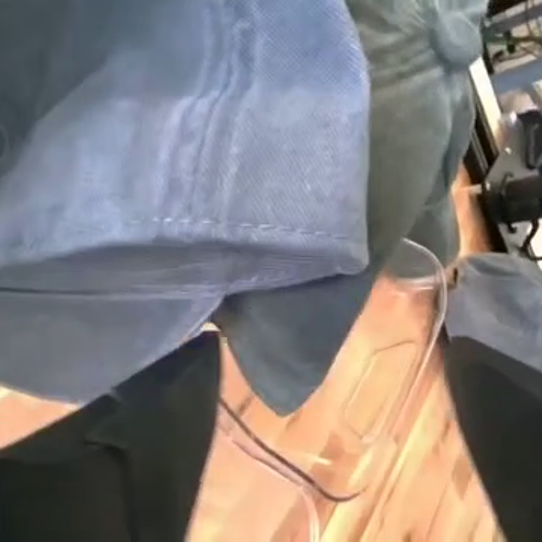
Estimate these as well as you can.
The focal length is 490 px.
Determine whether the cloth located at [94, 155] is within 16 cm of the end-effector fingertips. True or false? true
